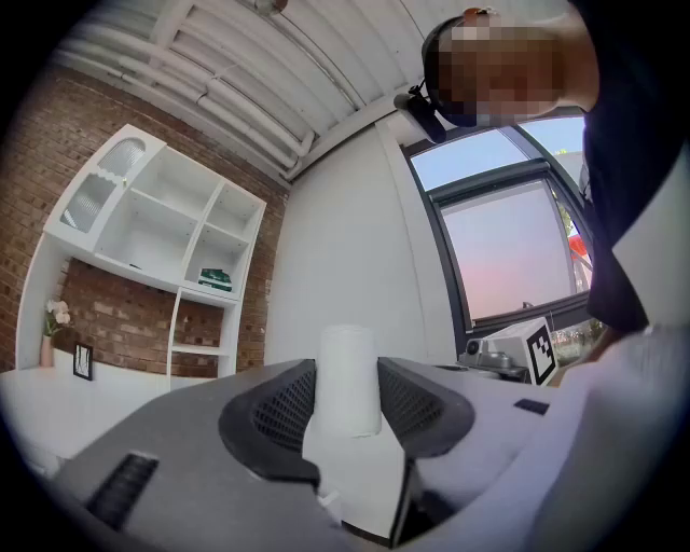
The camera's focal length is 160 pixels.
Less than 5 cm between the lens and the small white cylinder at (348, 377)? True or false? false
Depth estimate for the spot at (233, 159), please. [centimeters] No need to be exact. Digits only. 111
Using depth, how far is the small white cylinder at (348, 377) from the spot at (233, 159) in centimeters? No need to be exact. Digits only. 183
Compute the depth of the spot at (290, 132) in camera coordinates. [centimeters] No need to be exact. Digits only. 129
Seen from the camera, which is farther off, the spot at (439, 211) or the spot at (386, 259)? spot at (439, 211)
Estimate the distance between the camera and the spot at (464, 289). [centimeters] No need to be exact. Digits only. 70
